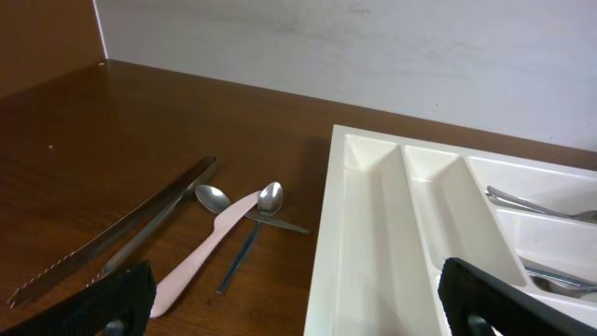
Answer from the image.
the pale pink utensil position wrt fingertips - Left by 4.2 in, down by 4.9 in and forward by 4.4 in
the spoon at column 270, row 199 L-R distance from jaws - Left by 1.3 in
viewer distance to the spoon at column 270, row 199 - 13.3 in
